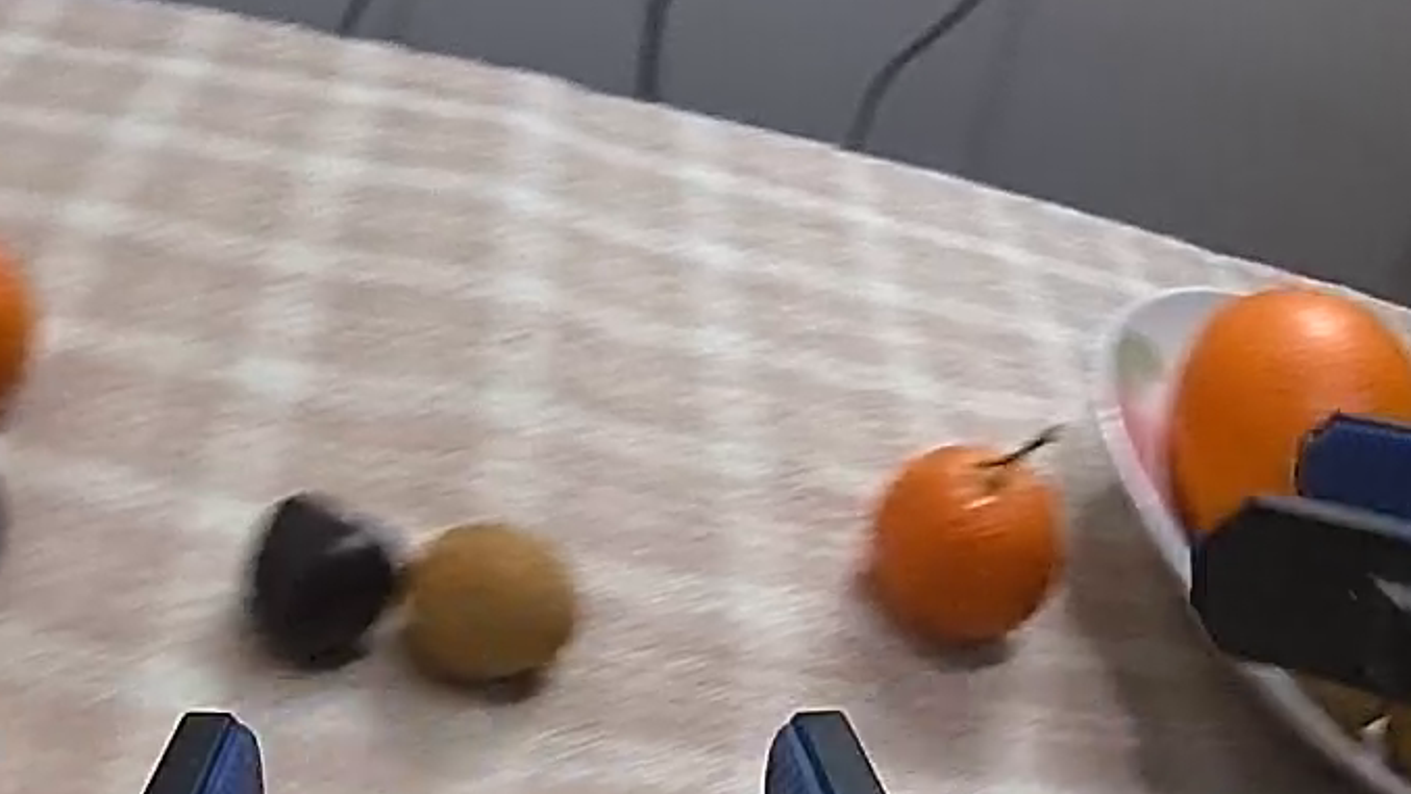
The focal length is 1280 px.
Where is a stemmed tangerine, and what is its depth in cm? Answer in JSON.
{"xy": [963, 538], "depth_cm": 22.1}
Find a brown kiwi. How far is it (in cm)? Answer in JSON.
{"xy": [488, 601], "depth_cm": 19.7}
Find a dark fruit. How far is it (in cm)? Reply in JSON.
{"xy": [313, 578], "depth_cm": 19.7}
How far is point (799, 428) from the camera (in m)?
0.275
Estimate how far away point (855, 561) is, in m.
0.248
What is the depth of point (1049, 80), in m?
0.559
